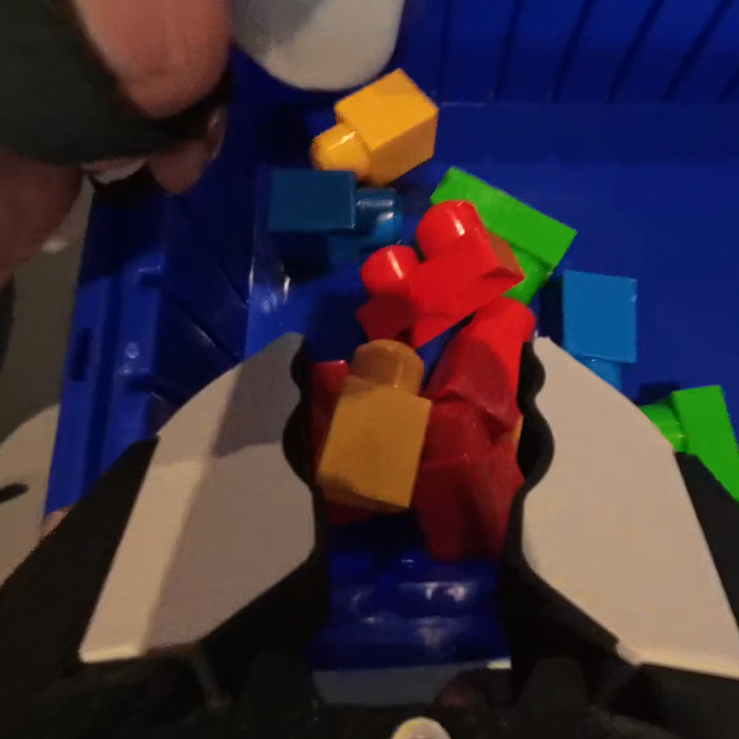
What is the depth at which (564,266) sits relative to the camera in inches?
10.34

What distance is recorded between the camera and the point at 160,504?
3.23 inches

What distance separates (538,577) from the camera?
0.225ft

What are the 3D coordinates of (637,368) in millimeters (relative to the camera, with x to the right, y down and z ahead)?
(128, -1, 246)

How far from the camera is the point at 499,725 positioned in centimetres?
5.1

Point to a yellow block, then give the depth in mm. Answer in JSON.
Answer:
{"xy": [375, 441], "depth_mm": 173}

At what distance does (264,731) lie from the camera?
52 mm

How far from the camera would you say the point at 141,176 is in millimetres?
170

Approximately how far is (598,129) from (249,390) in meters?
0.269

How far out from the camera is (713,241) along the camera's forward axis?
0.264 meters

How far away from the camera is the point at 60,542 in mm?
77

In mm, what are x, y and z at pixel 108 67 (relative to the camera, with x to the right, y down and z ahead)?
(-27, -32, 60)
